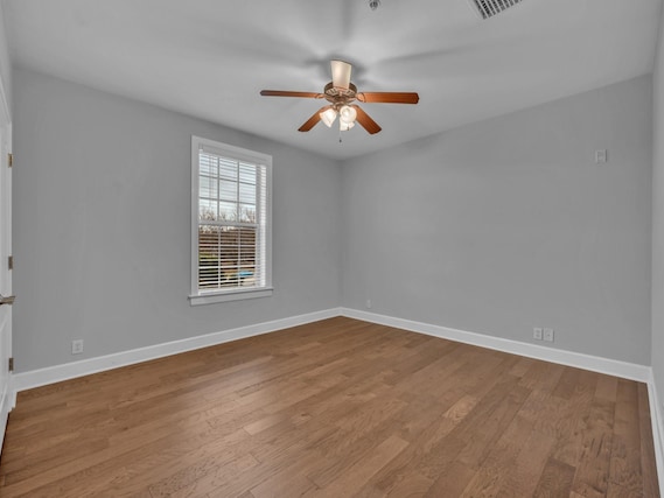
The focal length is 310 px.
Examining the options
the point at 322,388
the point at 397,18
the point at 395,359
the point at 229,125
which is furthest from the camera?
the point at 229,125

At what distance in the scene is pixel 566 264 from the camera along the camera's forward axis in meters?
3.04

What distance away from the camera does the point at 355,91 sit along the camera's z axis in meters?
2.52

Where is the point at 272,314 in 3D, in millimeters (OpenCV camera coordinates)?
(-831, 925, 4484)

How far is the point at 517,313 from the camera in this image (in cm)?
338

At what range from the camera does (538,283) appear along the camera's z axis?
3232 mm

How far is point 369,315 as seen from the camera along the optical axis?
4.97 metres

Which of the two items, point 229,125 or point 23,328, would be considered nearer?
point 23,328

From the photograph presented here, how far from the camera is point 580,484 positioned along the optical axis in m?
1.53

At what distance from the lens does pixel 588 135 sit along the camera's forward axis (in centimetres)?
291

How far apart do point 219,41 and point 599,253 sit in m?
3.72

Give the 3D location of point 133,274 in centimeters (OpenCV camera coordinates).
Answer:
(-203, 26, 331)

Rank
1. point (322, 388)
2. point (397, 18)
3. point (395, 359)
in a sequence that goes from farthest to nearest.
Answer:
point (395, 359)
point (322, 388)
point (397, 18)

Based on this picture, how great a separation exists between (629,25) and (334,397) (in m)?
3.39

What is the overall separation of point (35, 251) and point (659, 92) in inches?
197

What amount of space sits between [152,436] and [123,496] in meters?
0.49

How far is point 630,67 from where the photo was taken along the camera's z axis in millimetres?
2505

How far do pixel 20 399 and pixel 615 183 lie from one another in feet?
17.5

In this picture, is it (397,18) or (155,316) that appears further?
(155,316)

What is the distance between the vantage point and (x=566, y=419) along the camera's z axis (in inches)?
83.0

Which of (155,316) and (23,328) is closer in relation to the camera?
(23,328)

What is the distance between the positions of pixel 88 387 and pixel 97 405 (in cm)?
41

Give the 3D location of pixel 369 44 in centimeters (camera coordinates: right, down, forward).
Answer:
(28, -151, 230)
